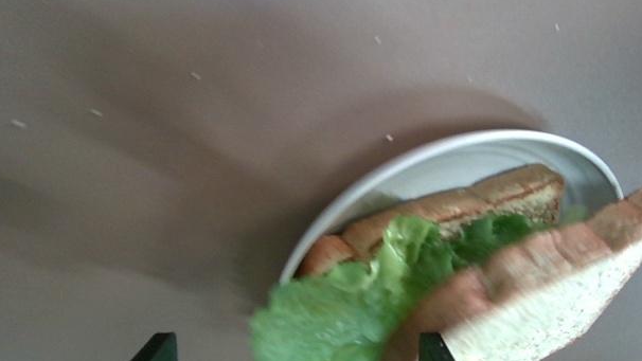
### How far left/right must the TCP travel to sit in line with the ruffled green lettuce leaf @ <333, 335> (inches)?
right 0.5 inches

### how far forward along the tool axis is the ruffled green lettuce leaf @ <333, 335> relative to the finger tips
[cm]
0.9 centimeters

